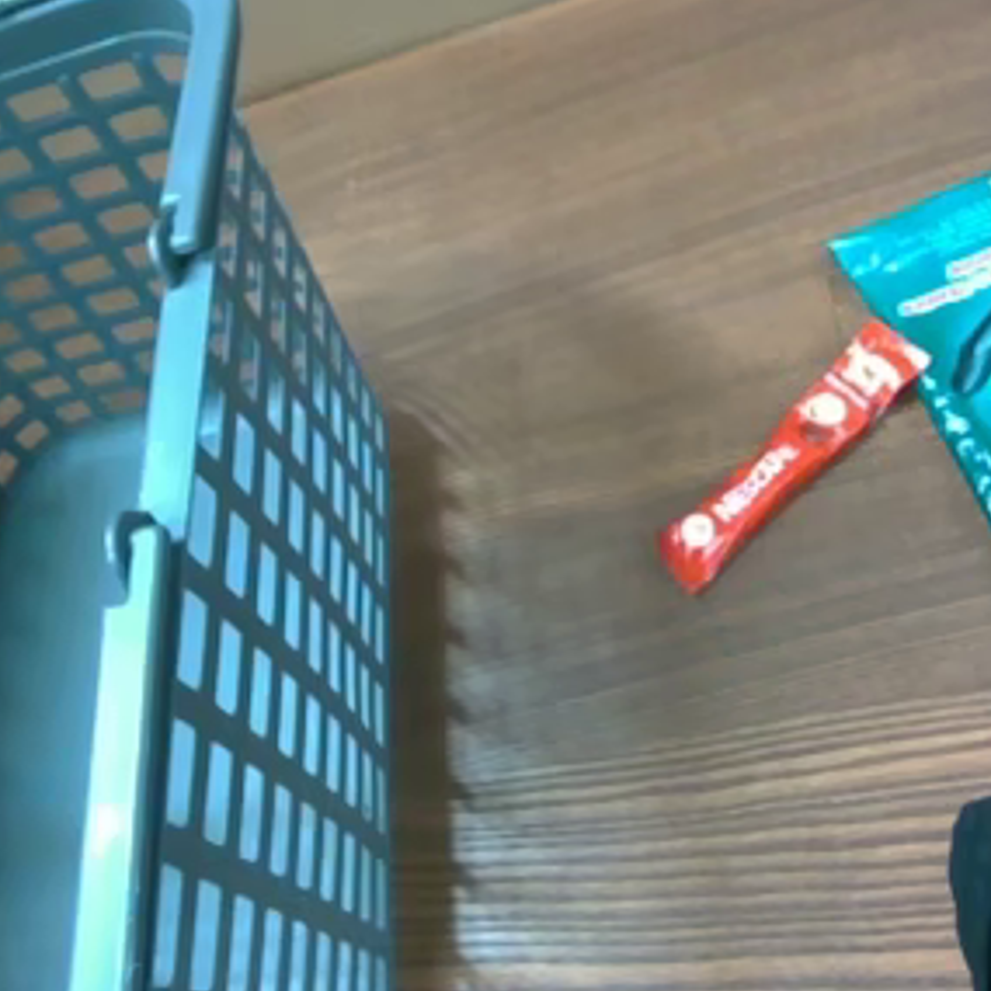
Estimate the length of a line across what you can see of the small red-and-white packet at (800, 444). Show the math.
True span ≈ 15.2 cm
Edge pixels: (675, 573), (901, 342)
Span in the image = √((901 − 675)² + (573 − 342)²) = 323 px
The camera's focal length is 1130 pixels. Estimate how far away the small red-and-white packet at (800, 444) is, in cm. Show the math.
Distance = focal length × true span ÷ span in the image = 1130 × 15.2 ÷ 323 = 53.2 cm
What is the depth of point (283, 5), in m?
0.746
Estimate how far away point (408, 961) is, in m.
0.475
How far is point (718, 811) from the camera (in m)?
0.463
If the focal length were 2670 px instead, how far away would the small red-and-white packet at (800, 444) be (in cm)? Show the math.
Distance = focal length × true span ÷ span in the image = 2670 × 15.2 ÷ 323 = 125.6 cm
